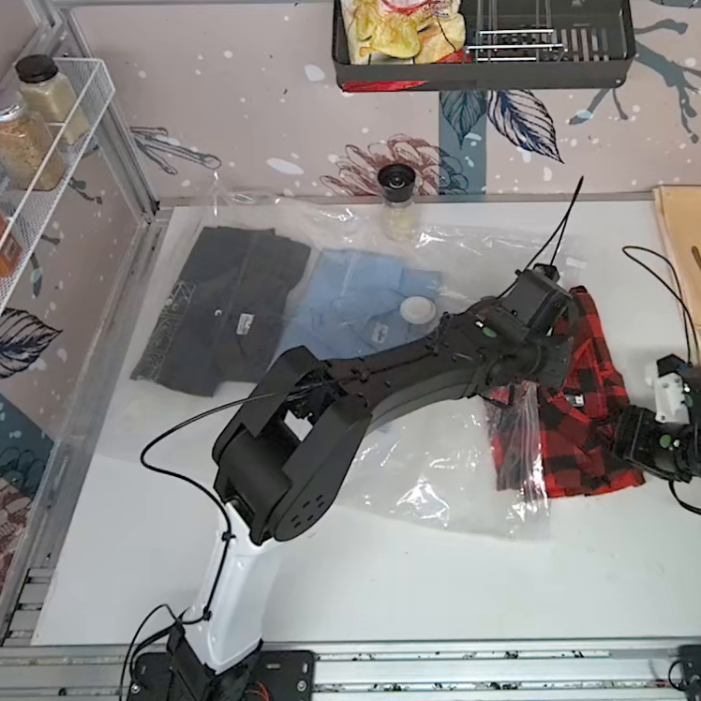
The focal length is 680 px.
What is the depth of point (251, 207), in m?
1.134
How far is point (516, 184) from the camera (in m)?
1.270
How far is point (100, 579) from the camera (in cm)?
82.7
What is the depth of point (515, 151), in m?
1.234
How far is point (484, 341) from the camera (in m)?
0.698
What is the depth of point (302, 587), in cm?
83.1
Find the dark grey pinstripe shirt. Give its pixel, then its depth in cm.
(222, 318), 103.2 cm
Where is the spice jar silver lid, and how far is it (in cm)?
(25, 155), 77.5 cm
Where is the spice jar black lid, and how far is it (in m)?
(47, 94), 0.821 m
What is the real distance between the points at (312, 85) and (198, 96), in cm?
19.1
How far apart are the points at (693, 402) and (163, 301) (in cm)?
79.8
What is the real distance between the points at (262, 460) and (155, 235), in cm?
81.2
